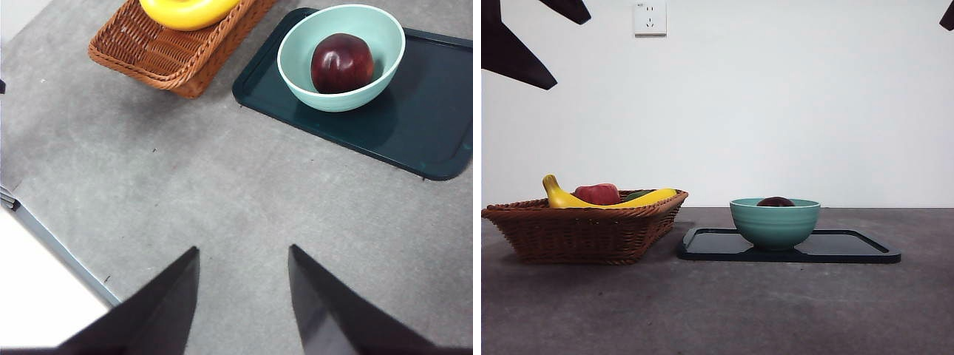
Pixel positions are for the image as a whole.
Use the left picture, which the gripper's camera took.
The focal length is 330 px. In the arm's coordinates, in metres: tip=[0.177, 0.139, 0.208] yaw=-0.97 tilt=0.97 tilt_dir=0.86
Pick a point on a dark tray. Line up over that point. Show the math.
Dark tray: at (436, 126)
Going straight down, the gripper lands at: (319, 327)
Error right in the image ≈ 0.131 m
Error up in the image ≈ 0.171 m
Image right, in the arm's axes = (cos(yaw), sin(yaw)) = (cos(-0.97), sin(-0.97)) = (0.565, -0.825)
Image up, in the arm's axes = (-sin(yaw), cos(yaw)) = (0.825, 0.565)
Move = error right * image right + error up * image up = 0.131 * (0.565, -0.825) + 0.171 * (0.825, 0.565) = (0.215, -0.011) m
New position = tip + move = (0.177, 0.139) + (0.215, -0.011) = (0.392, 0.128) m
Distance to move = sqrt(0.215^2 + (-0.011)^2) = 0.215 m
Lined up to begin with (within 0.02 m)? 0.215 >= 0.02, so no
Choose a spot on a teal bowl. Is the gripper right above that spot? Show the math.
Teal bowl: at (329, 97)
Going straight down, the gripper lands at: (319, 327)
Error right in the image ≈ 0.039 m
Error up in the image ≈ 0.182 m
Image right, in the arm's axes = (cos(yaw), sin(yaw)) = (cos(-0.97), sin(-0.97)) = (0.565, -0.825)
Image up, in the arm's axes = (-sin(yaw), cos(yaw)) = (0.825, 0.565)
Move = error right * image right + error up * image up = 0.039 * (0.565, -0.825) + 0.182 * (0.825, 0.565) = (0.172, 0.071) m
New position = tip + move = (0.177, 0.139) + (0.172, 0.071) = (0.349, 0.210) m
Distance to move = sqrt(0.172^2 + 0.071^2) = 0.186 m
Lined up (within 0.02 m)? 0.186 >= 0.02, so no
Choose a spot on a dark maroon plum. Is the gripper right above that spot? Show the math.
Dark maroon plum: at (341, 62)
Going straight down, the gripper lands at: (319, 327)
Error right in the image ≈ 0.056 m
Error up in the image ≈ 0.223 m
Image right, in the arm's axes = (cos(yaw), sin(yaw)) = (cos(-0.97), sin(-0.97)) = (0.565, -0.825)
Image up, in the arm's axes = (-sin(yaw), cos(yaw)) = (0.825, 0.565)
Move = error right * image right + error up * image up = 0.056 * (0.565, -0.825) + 0.223 * (0.825, 0.565) = (0.216, 0.080) m
New position = tip + move = (0.177, 0.139) + (0.216, 0.080) = (0.393, 0.219) m
Distance to move = sqrt(0.216^2 + 0.080^2) = 0.230 m
Lined up (within 0.02 m)? 0.230 >= 0.02, so no
